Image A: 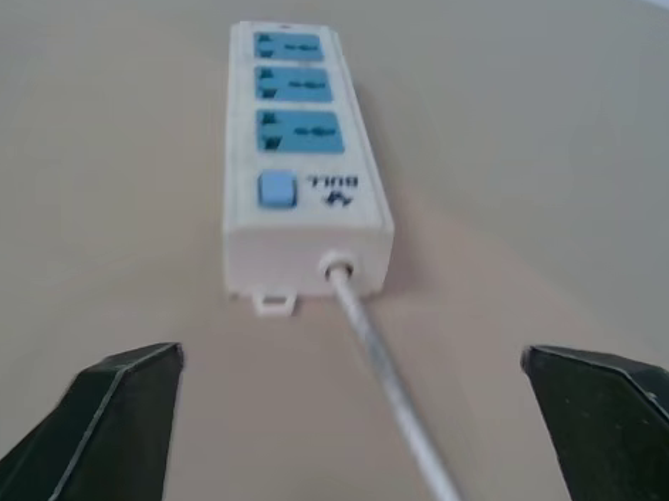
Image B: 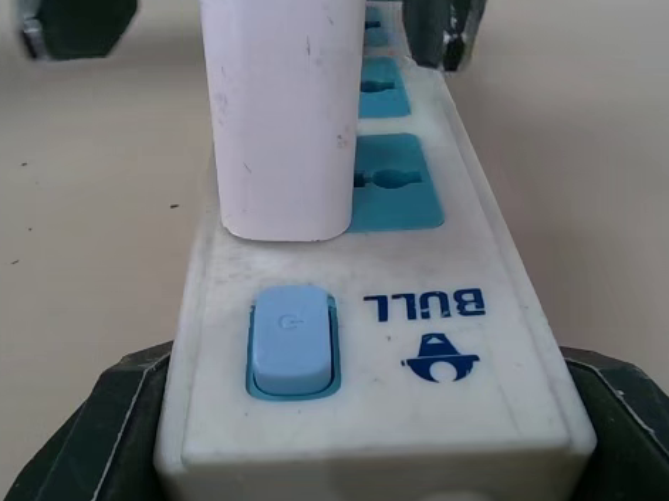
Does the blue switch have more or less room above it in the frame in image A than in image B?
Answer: less
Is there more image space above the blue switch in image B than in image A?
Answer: yes
